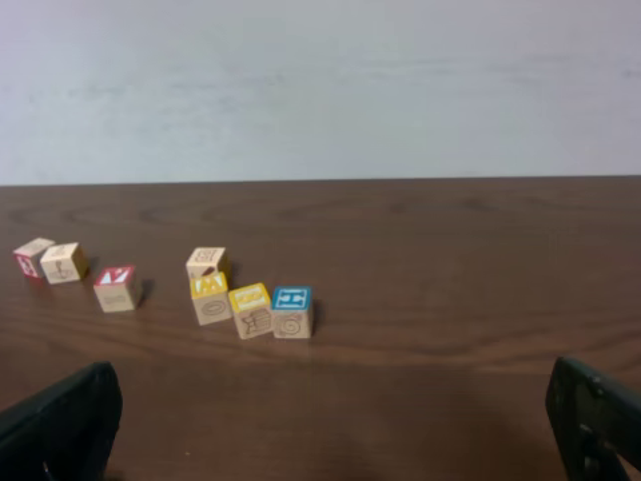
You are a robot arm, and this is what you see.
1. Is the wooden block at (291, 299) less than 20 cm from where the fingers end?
No
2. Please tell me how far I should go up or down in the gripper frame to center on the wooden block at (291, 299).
Down: 11.4 cm
